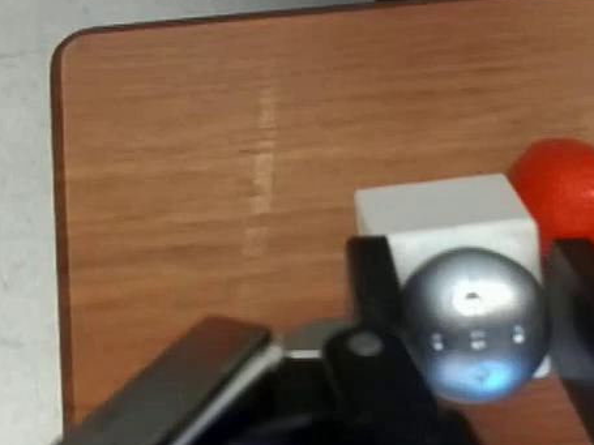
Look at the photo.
Need to know if pixel (x=432, y=213) is further from the camera than pixel (x=414, y=398).
Yes
What's the camera's distance to pixel (x=428, y=16)? Give it in centimeters. Answer in a sentence.
From the lens, pixel (x=428, y=16) is about 37.6 centimeters away.
Could you work out the distance between pixel (x=289, y=38) and pixel (x=372, y=45)? Give it in centimeters. Answer in a sentence.
As the crow flies, pixel (x=289, y=38) to pixel (x=372, y=45) is 3.3 centimeters.
Please give distance of pixel (x=136, y=343) from pixel (x=432, y=213). Give it in centimeters. Answer in a sentence.
The distance of pixel (x=136, y=343) from pixel (x=432, y=213) is about 20.4 centimeters.
What's the distance from my viewpoint to pixel (x=136, y=343)? Give it in centimeters. Answer in a sentence.
The distance from the camera to pixel (x=136, y=343) is 35.9 centimeters.
